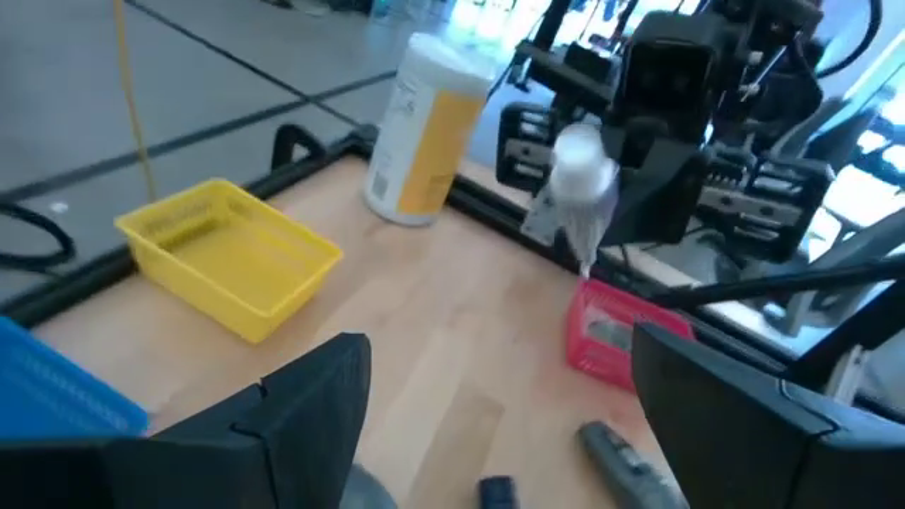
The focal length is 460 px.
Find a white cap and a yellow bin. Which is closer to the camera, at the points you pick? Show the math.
White cap: at (583, 176), depth ≈ 16.4 cm
Yellow bin: at (218, 246), depth ≈ 45.3 cm
Comparison: 16.4 < 45.3
Closer: white cap
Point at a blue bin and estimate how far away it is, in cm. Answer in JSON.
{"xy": [58, 403], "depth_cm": 28.4}
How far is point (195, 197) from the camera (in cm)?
43.2
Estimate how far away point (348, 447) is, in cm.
9.1
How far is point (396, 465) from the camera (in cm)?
35.8
